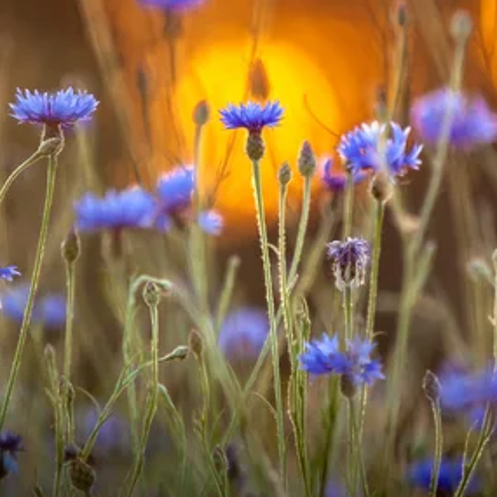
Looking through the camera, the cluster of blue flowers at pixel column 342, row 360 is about 35in away.
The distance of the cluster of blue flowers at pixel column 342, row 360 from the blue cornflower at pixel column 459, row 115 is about 12in.
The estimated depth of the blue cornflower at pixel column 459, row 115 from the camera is 46in.
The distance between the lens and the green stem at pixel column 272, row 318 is 35in.
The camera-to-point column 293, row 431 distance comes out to 36in.
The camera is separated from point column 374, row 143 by 37in.
